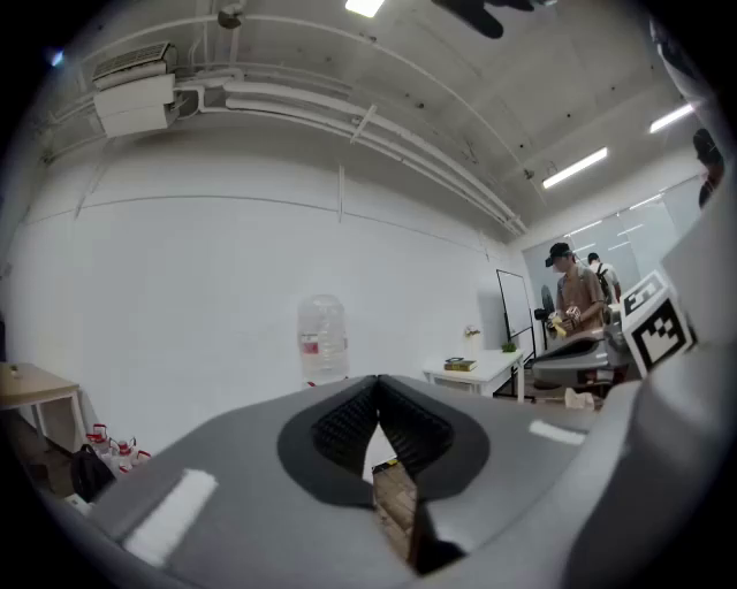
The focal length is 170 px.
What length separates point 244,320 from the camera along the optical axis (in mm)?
876

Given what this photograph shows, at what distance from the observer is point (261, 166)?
111.7 cm

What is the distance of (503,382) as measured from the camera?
6.619ft

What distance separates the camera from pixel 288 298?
102.8 centimetres

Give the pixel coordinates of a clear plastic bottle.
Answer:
(323,339)

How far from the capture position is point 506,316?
180.6 cm

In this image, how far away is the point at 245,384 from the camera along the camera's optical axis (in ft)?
2.610

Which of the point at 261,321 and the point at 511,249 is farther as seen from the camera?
the point at 511,249

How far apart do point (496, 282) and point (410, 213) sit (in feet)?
6.204

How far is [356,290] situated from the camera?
4.156 feet

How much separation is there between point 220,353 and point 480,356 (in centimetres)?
207.6

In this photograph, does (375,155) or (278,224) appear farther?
(375,155)

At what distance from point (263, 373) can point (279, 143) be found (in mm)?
1966

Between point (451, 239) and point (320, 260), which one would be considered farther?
point (451, 239)

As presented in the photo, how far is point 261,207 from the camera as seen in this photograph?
105.9cm

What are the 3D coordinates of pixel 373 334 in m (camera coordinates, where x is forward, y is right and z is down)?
(1.249, 0.019, 0.305)

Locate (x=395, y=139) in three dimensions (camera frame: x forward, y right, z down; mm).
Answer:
(1283, 225, -1412)

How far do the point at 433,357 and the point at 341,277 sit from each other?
107.0 centimetres
